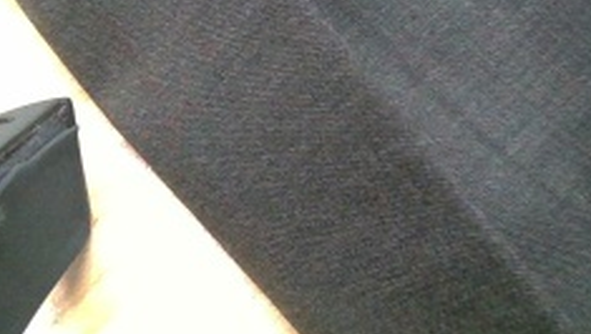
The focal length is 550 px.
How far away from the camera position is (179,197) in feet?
0.329

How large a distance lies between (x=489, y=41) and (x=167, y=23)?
0.065 metres

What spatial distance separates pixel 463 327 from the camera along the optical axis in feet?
0.279

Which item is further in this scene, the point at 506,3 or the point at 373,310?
the point at 506,3

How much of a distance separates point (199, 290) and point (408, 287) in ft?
0.141

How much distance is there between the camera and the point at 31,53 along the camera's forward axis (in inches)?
3.98

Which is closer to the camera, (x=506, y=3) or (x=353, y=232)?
(x=353, y=232)

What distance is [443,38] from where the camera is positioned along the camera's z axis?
0.111 meters

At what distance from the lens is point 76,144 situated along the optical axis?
9.0 centimetres

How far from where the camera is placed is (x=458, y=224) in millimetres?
84

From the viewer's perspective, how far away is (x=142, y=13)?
3.80 inches

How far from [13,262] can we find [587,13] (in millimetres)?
118

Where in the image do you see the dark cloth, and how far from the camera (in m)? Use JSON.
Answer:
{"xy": [438, 79], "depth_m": 0.109}

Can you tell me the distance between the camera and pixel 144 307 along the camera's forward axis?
11.4 centimetres

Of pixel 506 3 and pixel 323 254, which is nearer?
pixel 323 254

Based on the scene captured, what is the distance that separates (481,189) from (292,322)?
4.1 centimetres

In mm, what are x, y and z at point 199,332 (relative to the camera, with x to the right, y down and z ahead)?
(-19, 33, 114)

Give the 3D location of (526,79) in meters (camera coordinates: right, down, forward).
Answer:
(0.048, -0.018, 0.110)
